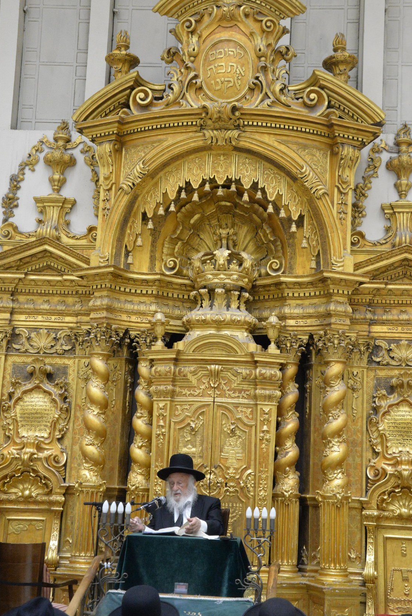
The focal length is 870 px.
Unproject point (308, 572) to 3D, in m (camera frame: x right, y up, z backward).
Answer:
(1.24, -3.20, -10.52)

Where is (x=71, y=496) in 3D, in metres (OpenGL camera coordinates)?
(-1.69, -2.38, -11.00)

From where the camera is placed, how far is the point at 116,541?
9661 millimetres

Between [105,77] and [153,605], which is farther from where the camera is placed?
[105,77]

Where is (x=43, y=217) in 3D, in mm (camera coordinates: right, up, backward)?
(-2245, 1259, -12040)

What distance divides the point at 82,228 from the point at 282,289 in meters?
2.93

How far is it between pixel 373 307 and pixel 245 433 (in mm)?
2359

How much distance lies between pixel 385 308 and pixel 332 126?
7.90 ft

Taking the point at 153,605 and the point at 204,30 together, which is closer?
the point at 153,605

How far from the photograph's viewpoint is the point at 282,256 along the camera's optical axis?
11.4m

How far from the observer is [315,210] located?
432 inches

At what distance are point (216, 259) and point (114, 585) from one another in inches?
189

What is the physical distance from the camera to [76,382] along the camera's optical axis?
11.4 metres

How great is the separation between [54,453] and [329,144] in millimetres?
5305

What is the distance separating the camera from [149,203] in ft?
37.0

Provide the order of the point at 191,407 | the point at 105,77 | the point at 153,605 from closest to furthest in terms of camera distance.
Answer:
the point at 153,605 < the point at 191,407 < the point at 105,77

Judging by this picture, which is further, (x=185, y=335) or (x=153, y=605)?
(x=185, y=335)

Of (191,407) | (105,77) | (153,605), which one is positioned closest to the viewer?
(153,605)

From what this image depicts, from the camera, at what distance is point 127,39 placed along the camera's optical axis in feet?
38.2

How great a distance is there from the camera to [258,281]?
37.2 ft

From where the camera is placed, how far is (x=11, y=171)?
12261 millimetres

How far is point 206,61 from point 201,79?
0.87 ft

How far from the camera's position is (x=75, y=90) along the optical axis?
12662mm
